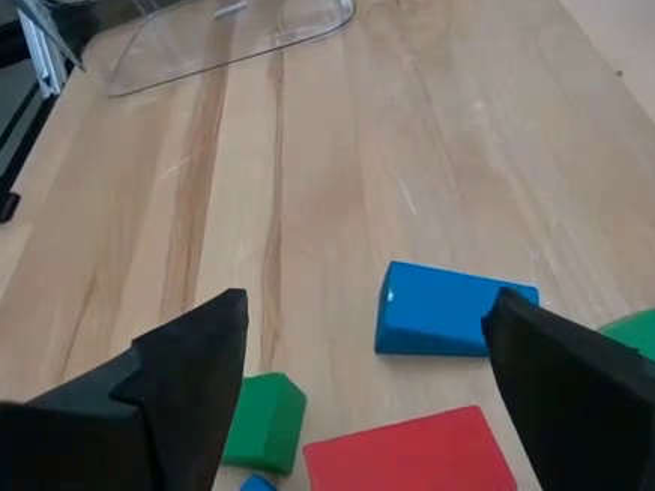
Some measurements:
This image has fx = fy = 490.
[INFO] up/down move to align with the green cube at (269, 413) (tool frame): Down by 6.9 cm.
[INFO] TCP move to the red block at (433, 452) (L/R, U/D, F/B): Right by 2.5 cm / down by 7.1 cm / forward by 2.7 cm.
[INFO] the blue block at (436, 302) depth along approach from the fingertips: 6.8 cm.
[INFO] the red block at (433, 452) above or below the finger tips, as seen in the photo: Below.
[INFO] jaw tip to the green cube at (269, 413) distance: 8.7 cm.
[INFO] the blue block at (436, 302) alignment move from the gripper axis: Right by 3.2 cm / down by 3.8 cm.
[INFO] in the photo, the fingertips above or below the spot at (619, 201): Below.
